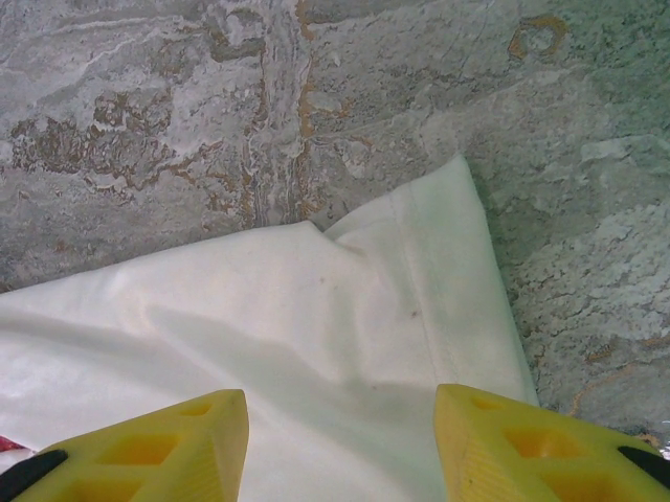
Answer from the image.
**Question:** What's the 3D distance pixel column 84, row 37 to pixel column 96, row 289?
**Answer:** 4.7 inches

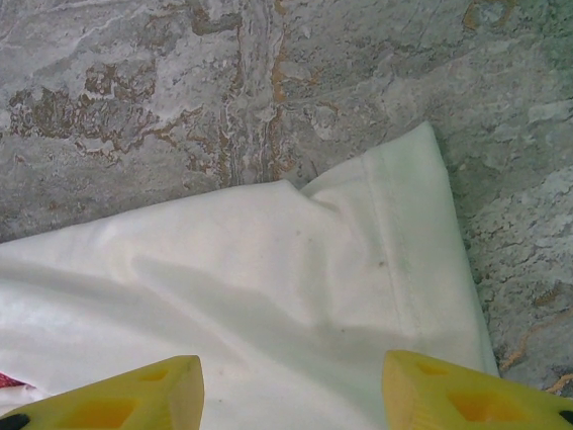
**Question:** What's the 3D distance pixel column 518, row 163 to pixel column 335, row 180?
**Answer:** 2.3 inches

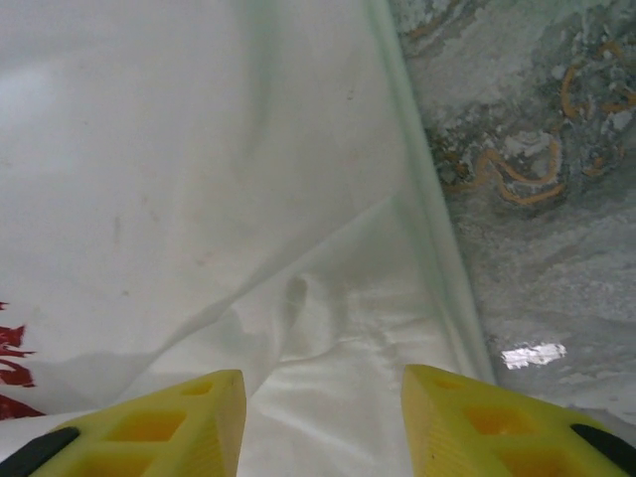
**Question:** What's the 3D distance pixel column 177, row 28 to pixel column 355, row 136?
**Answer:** 2.7 inches

